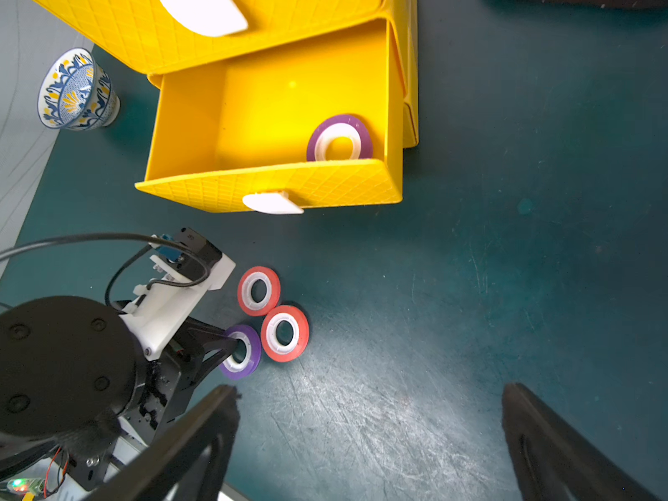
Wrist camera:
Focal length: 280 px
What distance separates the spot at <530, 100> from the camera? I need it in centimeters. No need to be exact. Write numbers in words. Twenty-six centimetres.
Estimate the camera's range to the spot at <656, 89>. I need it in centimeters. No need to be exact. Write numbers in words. Twenty-two centimetres.
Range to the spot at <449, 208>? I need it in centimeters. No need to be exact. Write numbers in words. Twenty-seven centimetres.
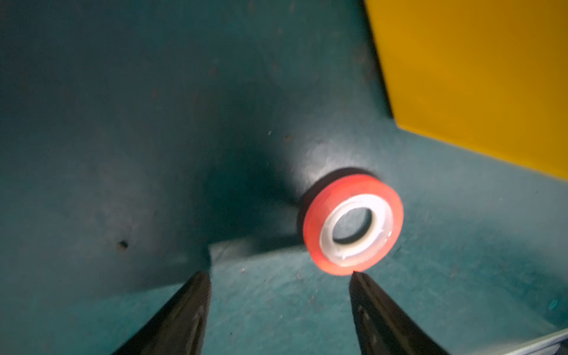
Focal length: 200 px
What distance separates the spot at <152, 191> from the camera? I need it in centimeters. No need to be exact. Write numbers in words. Eight centimetres.
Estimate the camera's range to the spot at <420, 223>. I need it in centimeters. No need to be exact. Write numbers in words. Eleven centimetres.
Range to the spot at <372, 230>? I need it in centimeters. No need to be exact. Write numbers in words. Ten centimetres.
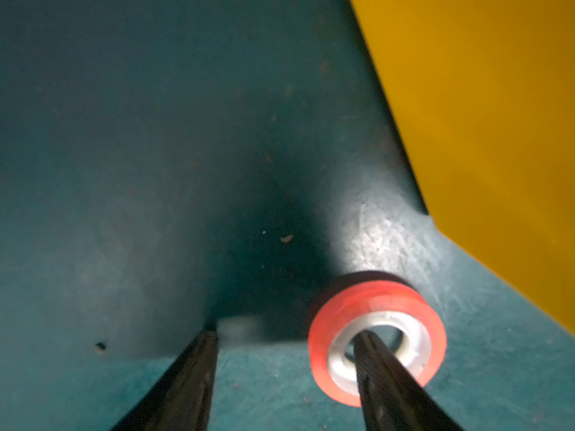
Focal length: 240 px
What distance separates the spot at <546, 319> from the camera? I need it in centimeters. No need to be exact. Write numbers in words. Ten centimetres.
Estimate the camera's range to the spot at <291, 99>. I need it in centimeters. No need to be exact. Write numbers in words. Seven centimetres.
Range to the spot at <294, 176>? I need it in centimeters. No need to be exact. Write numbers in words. Seven centimetres.
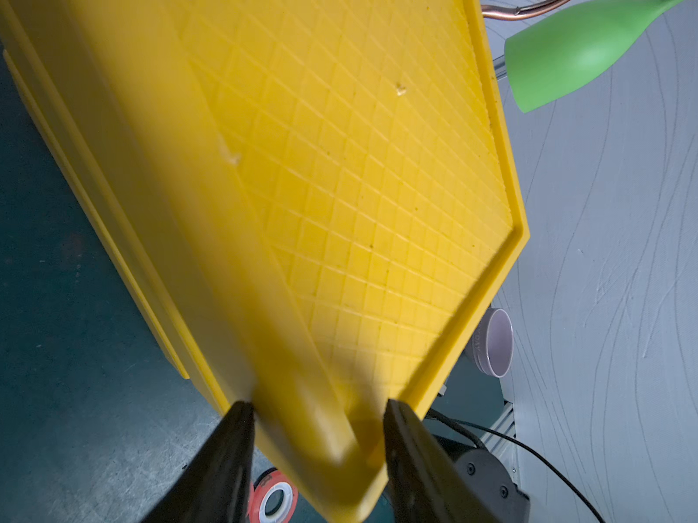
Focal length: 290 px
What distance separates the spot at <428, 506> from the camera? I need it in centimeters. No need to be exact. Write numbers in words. Six centimetres.
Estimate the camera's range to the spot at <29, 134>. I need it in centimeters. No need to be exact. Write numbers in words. Eighteen centimetres.
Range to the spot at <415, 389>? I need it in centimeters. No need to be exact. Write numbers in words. Twelve centimetres.
